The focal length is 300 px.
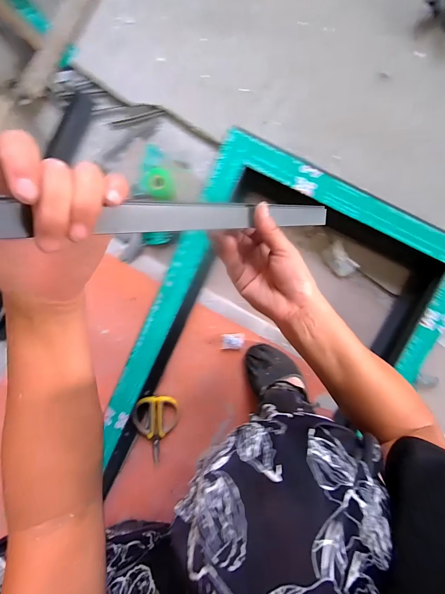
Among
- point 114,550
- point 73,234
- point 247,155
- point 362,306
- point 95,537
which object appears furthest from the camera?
point 362,306

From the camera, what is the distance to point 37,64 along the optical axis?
1.627 ft

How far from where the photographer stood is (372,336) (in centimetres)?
60.6

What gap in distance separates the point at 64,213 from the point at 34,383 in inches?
5.91

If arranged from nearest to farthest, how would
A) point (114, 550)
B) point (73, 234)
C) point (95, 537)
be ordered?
point (73, 234) → point (95, 537) → point (114, 550)

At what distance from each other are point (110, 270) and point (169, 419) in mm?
315

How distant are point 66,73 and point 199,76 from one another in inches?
9.21

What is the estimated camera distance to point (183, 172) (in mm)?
542

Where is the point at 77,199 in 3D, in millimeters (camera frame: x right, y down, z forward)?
(-89, -60, 184)

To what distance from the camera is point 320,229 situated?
1.868 feet

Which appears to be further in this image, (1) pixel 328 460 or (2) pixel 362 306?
(2) pixel 362 306

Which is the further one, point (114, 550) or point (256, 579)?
point (114, 550)

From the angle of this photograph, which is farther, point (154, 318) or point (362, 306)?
point (362, 306)

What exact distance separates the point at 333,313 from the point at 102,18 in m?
0.612

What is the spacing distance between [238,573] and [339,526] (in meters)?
0.061

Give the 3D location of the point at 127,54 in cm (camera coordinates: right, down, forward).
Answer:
(-16.5, -42.1, 51.7)

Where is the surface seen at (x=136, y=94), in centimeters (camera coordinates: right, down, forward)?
(-15.3, -36.0, 53.0)

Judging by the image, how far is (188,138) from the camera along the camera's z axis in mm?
541

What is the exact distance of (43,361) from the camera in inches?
9.67

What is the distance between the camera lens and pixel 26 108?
52.0 centimetres

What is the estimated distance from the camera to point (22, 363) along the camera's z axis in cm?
24.4

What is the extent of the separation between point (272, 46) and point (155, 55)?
8.11 inches

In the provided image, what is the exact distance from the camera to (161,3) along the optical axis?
0.507m
